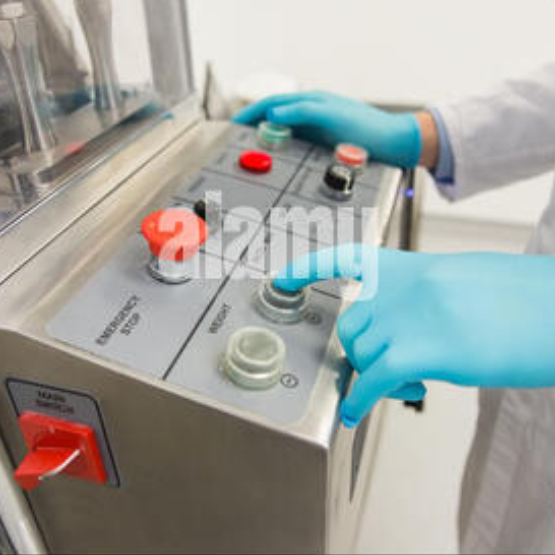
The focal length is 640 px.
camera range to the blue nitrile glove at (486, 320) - 378 millimeters
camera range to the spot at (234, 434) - 333 millimeters
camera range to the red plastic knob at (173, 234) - 379 millimeters
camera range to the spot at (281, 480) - 343 millimeters
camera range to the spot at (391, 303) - 395 millimeters
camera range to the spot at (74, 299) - 374 millimeters
